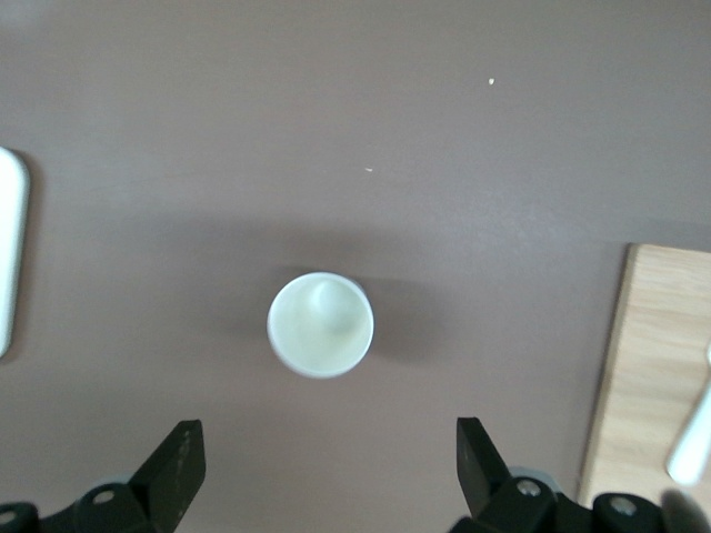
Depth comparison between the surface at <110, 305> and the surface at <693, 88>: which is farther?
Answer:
The surface at <110, 305>
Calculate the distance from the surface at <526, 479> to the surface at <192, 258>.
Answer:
360 mm
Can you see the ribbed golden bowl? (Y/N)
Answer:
N
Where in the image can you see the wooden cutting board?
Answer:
<654, 378>
